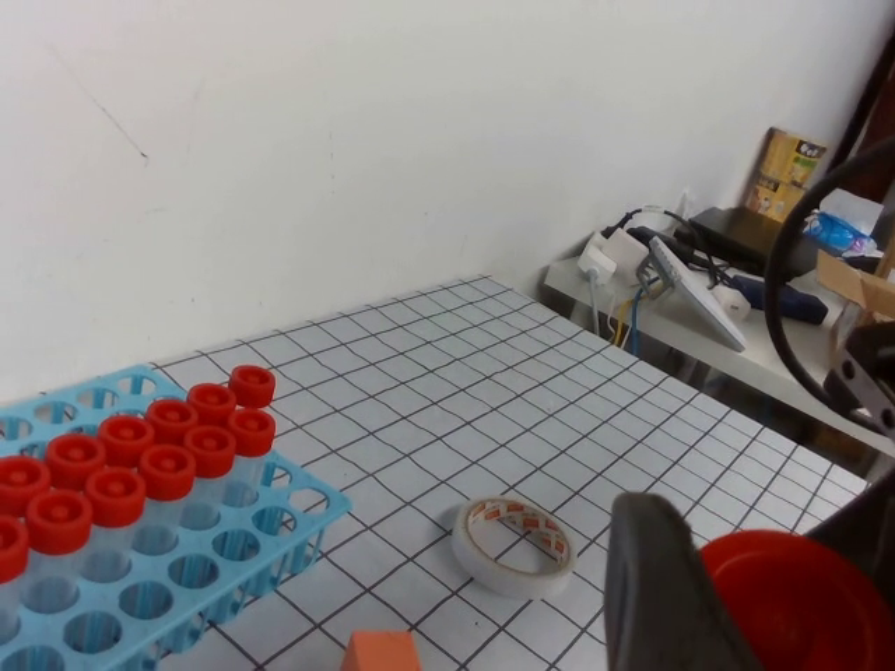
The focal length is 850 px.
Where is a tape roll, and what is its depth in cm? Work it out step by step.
Position in the image: (513, 547)
Endpoints: (454, 523), (569, 573)
Apparent size = sqrt((569 - 454)^2 + (573 - 523)^2) = 125 px
Physical size ≈ 8.2 cm
Distance = focal length * physical size / apparent size = 850 * 8.2 / 125 = 55.8 cm
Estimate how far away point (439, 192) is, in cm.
88.9
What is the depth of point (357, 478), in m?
0.61
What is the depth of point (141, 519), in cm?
43.6
